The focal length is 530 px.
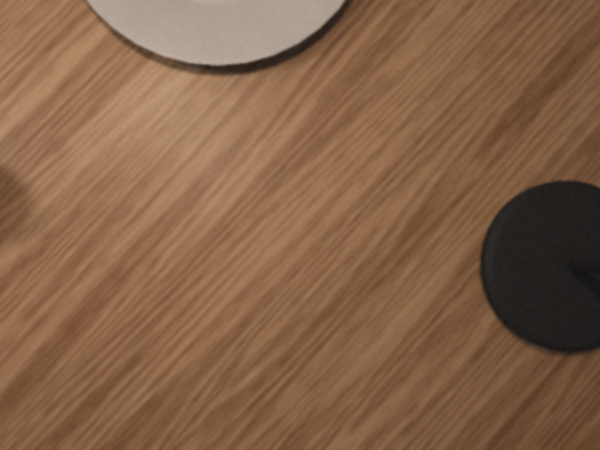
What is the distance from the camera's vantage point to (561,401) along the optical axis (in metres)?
0.47

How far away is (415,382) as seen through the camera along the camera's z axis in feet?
1.49

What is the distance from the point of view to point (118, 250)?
0.43 meters

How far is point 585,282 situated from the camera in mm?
456

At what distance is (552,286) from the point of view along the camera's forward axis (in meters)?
0.45

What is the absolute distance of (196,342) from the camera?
433mm

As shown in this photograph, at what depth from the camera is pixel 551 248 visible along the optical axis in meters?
0.45

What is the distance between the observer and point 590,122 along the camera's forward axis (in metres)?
0.48

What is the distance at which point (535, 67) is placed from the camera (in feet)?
1.58
